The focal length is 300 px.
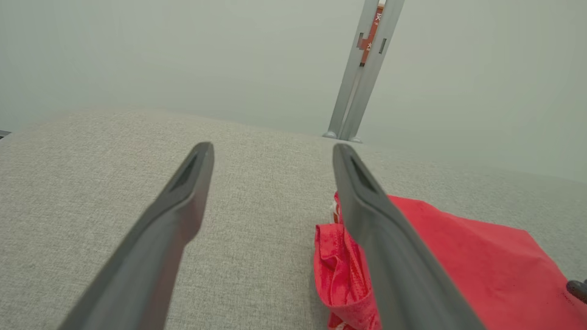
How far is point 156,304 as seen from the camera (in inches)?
2.48

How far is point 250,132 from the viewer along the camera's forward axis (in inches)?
17.72

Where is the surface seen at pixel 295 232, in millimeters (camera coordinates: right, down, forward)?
(2, 64, 292)

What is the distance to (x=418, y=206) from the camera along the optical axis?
0.27 m

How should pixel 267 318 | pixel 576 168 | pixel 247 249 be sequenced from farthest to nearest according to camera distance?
pixel 576 168
pixel 247 249
pixel 267 318

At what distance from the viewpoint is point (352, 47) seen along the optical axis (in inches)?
27.48

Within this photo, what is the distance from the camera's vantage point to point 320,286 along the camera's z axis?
0.22 metres

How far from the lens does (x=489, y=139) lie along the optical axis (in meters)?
0.84

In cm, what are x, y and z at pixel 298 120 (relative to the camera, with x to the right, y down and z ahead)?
(1.5, -12.2, 79.8)

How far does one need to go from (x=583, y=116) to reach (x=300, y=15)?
792 mm

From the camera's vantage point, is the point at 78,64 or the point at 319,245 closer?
the point at 319,245

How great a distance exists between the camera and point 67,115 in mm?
402

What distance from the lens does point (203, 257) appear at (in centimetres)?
24.9

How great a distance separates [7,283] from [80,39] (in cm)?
67.6

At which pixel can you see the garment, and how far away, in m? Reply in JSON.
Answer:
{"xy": [477, 275], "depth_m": 0.249}

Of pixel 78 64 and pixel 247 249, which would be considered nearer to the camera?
pixel 247 249

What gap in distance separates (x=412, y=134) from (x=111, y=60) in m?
0.81

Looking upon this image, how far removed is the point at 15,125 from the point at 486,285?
1.09 meters
